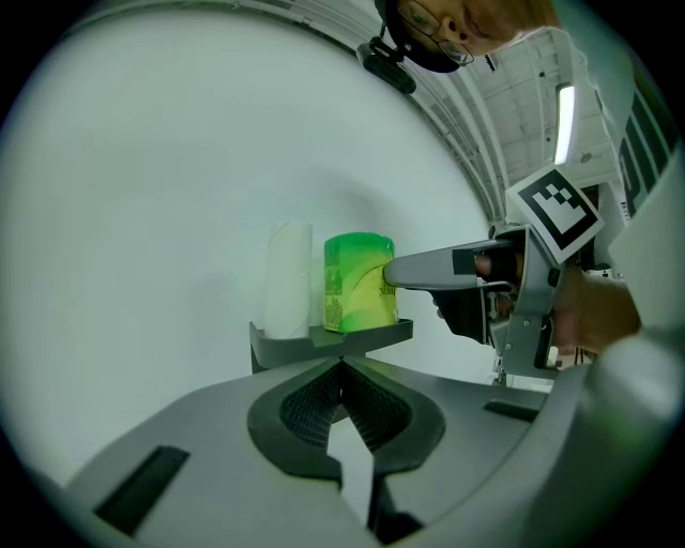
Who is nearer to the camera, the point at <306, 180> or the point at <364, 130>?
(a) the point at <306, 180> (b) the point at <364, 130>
(a)
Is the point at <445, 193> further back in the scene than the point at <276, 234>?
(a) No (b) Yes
(b)
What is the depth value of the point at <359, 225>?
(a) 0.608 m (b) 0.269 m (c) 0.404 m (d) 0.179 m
(b)
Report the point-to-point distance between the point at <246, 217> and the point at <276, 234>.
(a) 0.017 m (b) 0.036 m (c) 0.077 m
(c)
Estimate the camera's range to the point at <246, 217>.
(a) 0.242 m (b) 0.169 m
(b)
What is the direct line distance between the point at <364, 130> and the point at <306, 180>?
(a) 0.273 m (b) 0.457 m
(a)
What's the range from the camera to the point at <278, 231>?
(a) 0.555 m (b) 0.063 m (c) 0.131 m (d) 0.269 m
(c)
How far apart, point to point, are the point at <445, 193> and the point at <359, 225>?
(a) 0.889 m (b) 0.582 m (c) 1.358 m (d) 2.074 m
(b)
